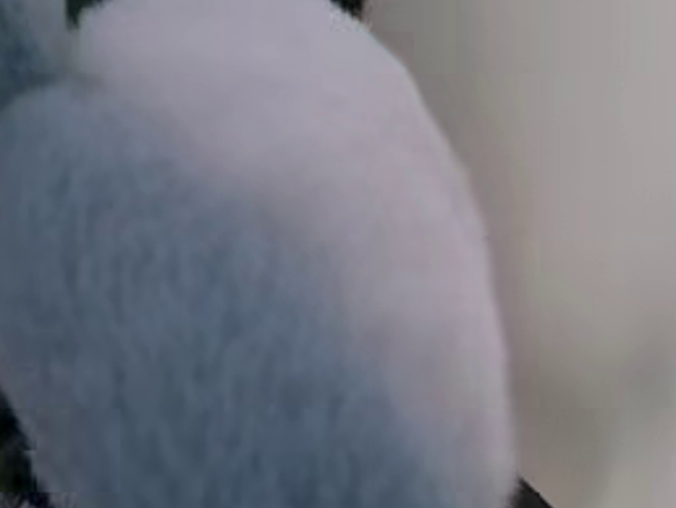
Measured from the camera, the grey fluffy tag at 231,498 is 2 in away.
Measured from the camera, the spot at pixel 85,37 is 3 in away.
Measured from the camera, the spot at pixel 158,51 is 3 in away.
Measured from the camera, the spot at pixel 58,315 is 2 in away.
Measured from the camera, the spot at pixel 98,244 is 2 in away.
